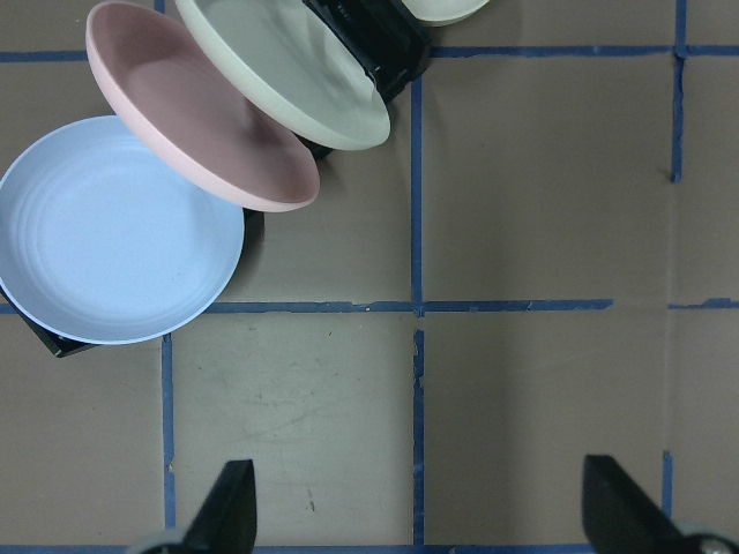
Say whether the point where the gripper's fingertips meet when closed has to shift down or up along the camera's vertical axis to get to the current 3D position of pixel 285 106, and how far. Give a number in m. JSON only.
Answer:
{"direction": "up", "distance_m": 0.166}

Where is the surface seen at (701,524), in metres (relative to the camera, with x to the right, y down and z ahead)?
(0.324, 0.242, 0.524)

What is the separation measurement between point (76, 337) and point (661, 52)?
57.8 centimetres

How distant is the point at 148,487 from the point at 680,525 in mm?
524

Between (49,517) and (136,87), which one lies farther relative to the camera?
(49,517)

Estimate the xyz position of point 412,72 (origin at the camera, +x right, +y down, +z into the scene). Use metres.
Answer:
(0.036, -0.184, 0.476)

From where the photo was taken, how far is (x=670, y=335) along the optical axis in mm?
514

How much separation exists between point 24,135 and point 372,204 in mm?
340

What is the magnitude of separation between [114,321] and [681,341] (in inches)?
20.60

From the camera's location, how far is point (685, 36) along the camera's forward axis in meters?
0.502

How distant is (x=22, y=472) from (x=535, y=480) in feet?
1.651

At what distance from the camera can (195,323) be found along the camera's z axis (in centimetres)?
51.9

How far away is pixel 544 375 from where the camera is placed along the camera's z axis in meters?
0.517

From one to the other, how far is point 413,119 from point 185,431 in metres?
0.373

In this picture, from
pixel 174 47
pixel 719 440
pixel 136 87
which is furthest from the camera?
pixel 719 440

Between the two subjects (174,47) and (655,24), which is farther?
(655,24)

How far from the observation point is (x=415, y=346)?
517 millimetres

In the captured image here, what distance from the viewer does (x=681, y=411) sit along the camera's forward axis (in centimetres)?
51.8

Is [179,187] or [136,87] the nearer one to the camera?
[136,87]

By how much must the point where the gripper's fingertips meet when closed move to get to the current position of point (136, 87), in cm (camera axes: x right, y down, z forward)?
(-17.2, -18.7, 20.2)

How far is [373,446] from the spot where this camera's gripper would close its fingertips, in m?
0.377

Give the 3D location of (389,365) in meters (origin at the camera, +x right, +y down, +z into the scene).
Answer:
(0.017, 0.083, 0.518)

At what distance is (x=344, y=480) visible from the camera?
523 millimetres

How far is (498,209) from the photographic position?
0.510 metres

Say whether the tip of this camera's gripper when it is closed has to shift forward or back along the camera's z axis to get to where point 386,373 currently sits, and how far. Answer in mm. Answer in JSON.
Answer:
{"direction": "forward", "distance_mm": 358}

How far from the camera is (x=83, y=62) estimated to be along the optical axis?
508 mm

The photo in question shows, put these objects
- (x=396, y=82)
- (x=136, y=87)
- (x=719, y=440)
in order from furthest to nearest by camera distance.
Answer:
(x=719, y=440) > (x=396, y=82) > (x=136, y=87)
